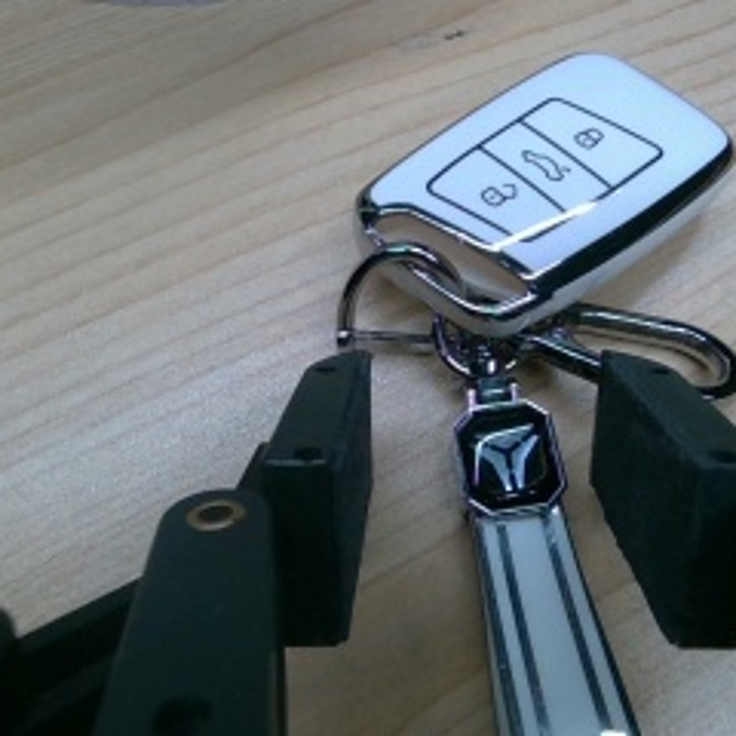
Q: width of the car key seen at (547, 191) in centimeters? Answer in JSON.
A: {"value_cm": 3.8}
